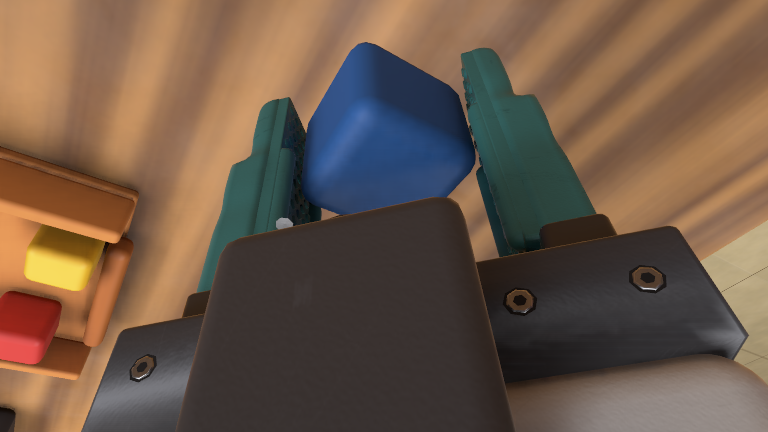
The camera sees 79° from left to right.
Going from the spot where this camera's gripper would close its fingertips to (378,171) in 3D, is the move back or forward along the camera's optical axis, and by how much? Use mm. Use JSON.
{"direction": "back", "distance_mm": 34}

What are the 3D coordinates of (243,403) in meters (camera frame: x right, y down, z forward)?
(-0.013, 0.017, 0.044)

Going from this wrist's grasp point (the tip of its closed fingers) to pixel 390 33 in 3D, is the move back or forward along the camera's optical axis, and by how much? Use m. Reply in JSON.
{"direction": "forward", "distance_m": 0.070}

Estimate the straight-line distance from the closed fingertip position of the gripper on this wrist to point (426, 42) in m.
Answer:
0.09

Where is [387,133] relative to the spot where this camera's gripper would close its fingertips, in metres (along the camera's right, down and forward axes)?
(0.001, 0.015, -0.042)

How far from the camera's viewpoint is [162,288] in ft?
1.18

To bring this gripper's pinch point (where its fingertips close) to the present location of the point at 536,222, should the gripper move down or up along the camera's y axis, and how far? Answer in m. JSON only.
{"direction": "down", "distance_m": 0.035}

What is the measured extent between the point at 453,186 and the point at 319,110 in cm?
4.6

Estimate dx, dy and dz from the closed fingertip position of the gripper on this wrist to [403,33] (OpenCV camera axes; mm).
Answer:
(9, -53, 70)

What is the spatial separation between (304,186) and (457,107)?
4.8cm

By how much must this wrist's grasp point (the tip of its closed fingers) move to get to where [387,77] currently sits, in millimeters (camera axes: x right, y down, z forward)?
(1, -1, -34)

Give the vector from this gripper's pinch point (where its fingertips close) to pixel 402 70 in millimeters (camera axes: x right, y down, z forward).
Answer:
(5, -6, -26)

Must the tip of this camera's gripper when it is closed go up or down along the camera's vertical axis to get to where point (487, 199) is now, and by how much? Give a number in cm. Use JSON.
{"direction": "down", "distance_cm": 3.0}

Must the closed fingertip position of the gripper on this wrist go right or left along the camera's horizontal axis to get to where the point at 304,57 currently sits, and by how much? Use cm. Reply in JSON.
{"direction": "left", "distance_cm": 3.9}

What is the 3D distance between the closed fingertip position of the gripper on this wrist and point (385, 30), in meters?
0.09

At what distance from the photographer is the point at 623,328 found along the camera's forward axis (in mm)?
62

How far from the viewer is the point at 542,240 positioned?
87mm

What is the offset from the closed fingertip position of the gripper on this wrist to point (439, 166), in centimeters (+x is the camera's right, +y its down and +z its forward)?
(1.4, 2.2, -3.5)

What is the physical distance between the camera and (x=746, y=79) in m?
0.25

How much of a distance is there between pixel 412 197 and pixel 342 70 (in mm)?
40
